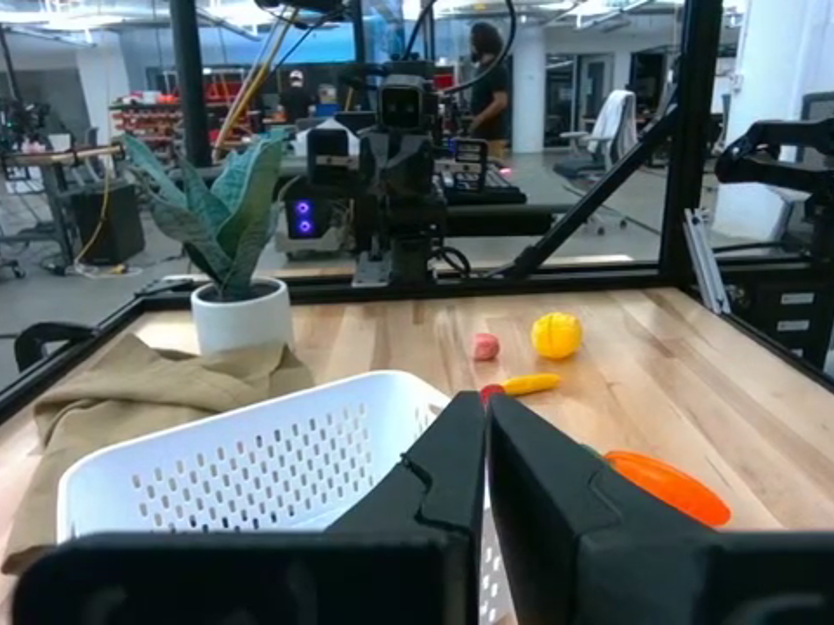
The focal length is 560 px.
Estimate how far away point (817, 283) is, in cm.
84.4
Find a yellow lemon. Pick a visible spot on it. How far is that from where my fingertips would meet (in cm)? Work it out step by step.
Where the fingertips would meet: pixel (484, 415), depth: about 11.0 cm
Yellow lemon: pixel (556, 328), depth: about 53.4 cm
Ahead = object depth - fingertip depth = 53.4 - 11.0 = 42.4 cm
Right of the fingertips: about 10.8 cm
Down from the fingertips: about -0.8 cm
Straight-line distance = sqrt(ahead^2 + right^2 + down^2) = sqrt(42.4^2 + 10.8^2 + (-0.8)^2) = 43.8 cm
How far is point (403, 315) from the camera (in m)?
0.678
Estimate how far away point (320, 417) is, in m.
0.347
